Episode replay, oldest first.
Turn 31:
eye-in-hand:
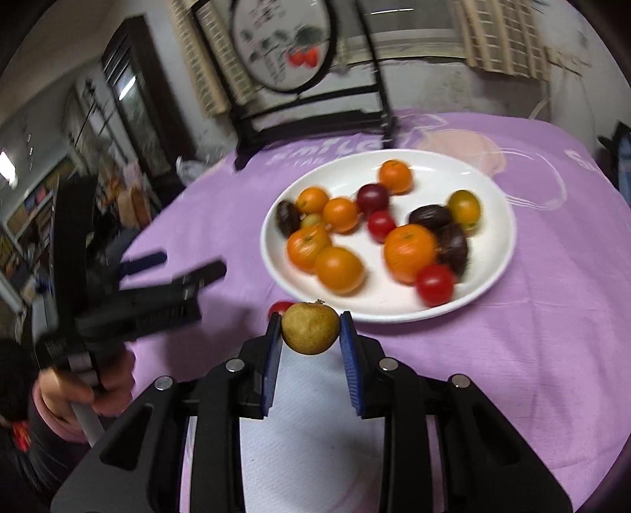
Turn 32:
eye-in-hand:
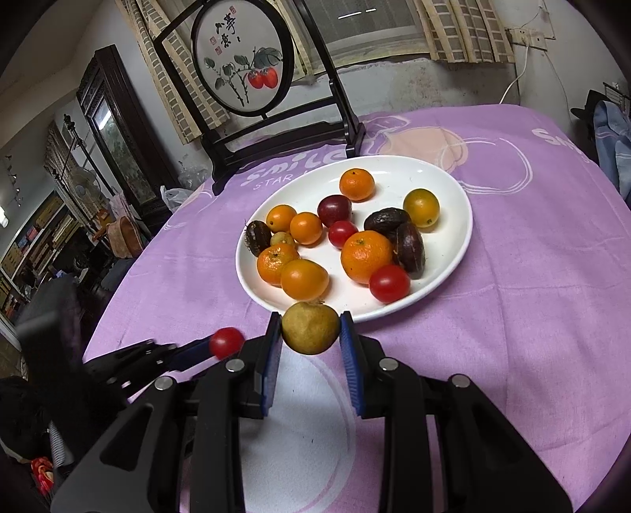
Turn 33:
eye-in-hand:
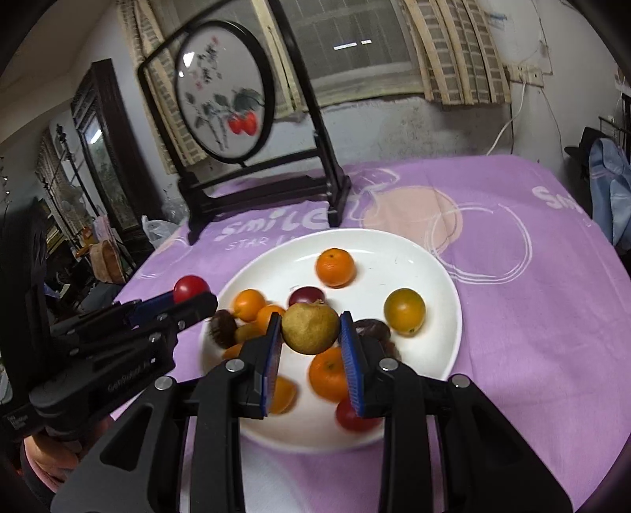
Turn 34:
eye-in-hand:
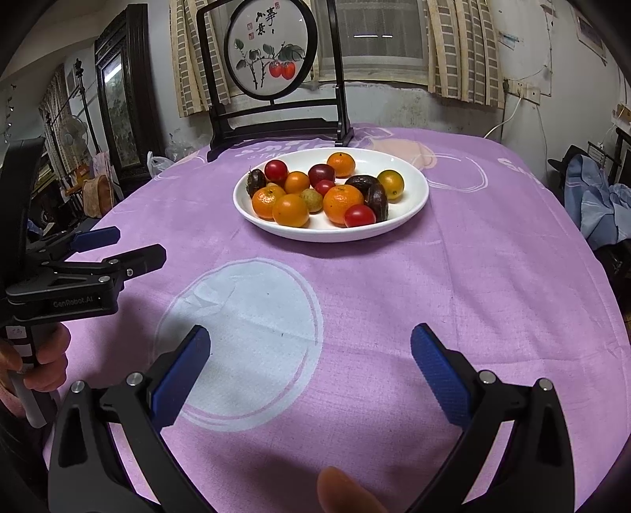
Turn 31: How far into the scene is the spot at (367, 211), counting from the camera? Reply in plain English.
The depth is 23.6 cm.
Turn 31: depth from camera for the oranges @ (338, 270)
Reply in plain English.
It's 17.7 cm away.
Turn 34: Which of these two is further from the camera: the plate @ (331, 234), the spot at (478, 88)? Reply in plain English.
The spot at (478, 88) lies farther out.
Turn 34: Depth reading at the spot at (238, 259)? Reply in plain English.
25.4 cm, roughly.
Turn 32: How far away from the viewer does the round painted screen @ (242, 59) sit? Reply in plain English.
About 33.9 cm from the camera.
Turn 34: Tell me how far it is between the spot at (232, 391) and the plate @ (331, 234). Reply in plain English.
About 15.3 cm, straight-line.
